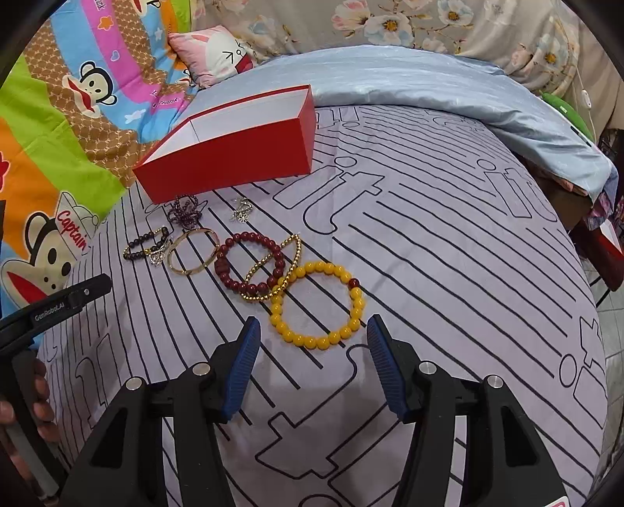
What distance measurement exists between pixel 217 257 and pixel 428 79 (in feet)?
1.967

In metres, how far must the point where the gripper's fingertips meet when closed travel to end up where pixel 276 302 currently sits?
0.043

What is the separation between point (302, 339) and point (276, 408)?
0.150 ft

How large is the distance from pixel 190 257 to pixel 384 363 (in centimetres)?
19.2

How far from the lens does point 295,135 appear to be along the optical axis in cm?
21.1

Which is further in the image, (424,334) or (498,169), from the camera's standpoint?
(498,169)

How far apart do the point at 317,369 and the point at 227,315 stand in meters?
0.076

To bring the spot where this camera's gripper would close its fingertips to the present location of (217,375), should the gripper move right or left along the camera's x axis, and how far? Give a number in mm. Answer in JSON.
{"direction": "left", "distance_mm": 35}

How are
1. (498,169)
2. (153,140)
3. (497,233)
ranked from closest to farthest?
1. (497,233)
2. (498,169)
3. (153,140)

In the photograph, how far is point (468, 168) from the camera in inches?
8.61

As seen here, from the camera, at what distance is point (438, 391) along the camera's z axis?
0.203 feet

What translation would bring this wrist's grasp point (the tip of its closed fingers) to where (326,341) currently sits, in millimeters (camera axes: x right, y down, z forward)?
(7, 10, 11)

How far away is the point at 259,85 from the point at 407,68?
0.437m

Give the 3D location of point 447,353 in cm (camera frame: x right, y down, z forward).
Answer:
(8.0, 5.4, 12.2)

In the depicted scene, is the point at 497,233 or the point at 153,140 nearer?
the point at 497,233

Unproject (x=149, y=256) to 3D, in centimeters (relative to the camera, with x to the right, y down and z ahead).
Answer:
(-17.7, -0.6, 21.9)

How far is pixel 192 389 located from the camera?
0.064m

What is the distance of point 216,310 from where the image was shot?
16.9 cm

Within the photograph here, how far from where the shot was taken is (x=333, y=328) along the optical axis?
147 millimetres

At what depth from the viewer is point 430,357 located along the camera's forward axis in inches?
4.86

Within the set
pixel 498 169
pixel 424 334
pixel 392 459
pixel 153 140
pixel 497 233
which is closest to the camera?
pixel 392 459

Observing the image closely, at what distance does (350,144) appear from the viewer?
0.277 meters

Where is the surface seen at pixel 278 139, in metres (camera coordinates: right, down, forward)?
(-0.034, -0.120, 0.214)

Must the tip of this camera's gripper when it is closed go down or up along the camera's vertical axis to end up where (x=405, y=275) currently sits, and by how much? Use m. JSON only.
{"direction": "up", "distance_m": 0.028}

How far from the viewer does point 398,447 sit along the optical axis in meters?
0.096

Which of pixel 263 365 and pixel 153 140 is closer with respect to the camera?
pixel 263 365

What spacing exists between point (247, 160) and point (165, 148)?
0.184 metres
